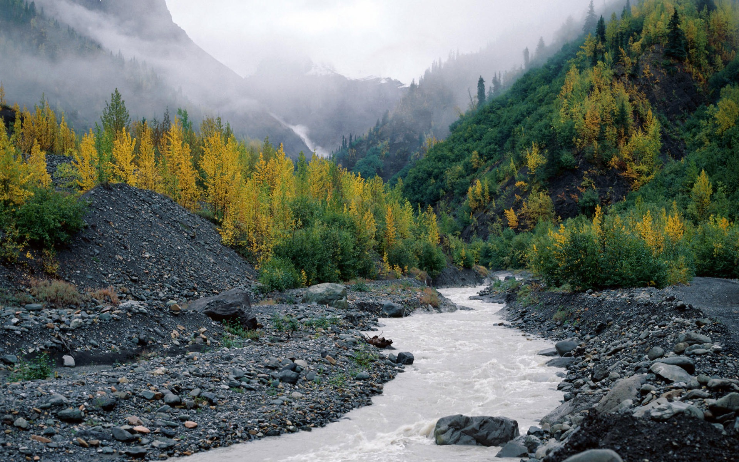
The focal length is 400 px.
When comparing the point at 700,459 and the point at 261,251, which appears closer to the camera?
the point at 700,459

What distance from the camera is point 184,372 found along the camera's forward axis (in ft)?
33.3

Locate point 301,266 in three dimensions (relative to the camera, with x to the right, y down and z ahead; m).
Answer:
(-5.02, 2.62, 29.92)

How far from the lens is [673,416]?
5.72 meters

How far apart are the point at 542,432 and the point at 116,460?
7.69 metres

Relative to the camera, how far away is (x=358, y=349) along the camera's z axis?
14.8 metres

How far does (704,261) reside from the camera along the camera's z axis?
31.5 m

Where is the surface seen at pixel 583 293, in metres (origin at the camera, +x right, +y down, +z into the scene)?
(11.06, 3.23, 20.78)

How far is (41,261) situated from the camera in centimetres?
1645

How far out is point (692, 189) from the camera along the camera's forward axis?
51219 mm

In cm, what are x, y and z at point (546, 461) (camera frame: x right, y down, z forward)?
(264, 343, 600)

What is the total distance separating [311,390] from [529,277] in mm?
36207

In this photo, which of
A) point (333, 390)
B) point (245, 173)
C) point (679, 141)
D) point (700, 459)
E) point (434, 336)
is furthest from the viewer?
point (679, 141)

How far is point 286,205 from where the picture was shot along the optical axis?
1313 inches

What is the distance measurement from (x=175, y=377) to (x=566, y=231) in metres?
20.8

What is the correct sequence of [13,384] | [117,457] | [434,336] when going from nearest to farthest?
[117,457] < [13,384] < [434,336]

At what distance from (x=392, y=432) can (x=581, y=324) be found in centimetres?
1283

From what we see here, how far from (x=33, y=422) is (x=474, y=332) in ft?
59.6

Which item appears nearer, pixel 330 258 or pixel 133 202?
pixel 133 202

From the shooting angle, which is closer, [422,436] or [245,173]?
[422,436]

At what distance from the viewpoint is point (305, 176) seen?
172ft

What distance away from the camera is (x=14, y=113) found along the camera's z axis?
6619cm

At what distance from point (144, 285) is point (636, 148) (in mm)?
84427
